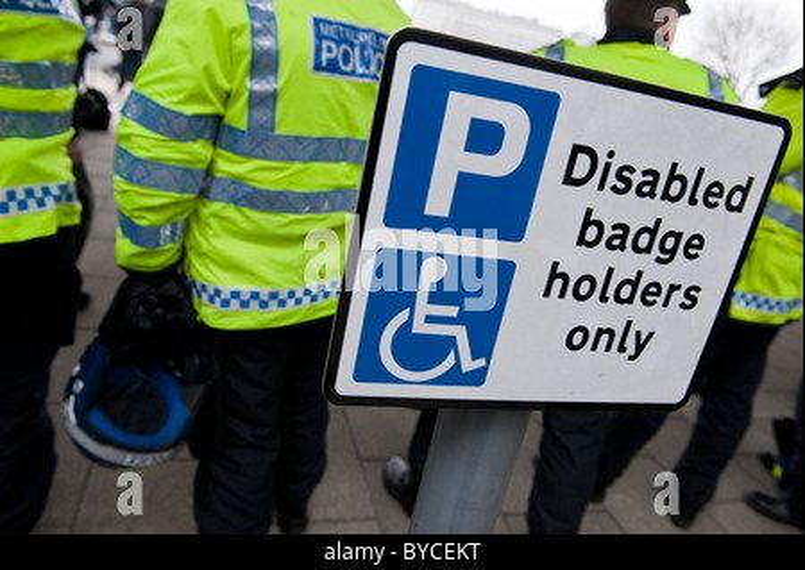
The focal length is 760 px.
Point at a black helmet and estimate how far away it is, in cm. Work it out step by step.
Pixel: (133, 404)
Endpoints: (65, 422), (210, 383)
Span in pixels = √((210 - 65)² + (422 - 383)²) = 150 px
True span ≈ 29.6 cm
Depth = focal length · true span / span in pixels = 760 · 29.6 / 150 = 150.0 cm
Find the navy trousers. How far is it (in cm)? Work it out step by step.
Pixel: (262, 427)
Endpoints: (231, 533), (292, 326)
Span in pixels = √((292 - 231)² + (533 - 326)²) = 216 px
True span ≈ 48.2 cm
Depth = focal length · true span / span in pixels = 760 · 48.2 / 216 = 169.6 cm
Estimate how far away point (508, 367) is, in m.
0.975
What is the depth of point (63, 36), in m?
1.382
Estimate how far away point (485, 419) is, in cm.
103.8
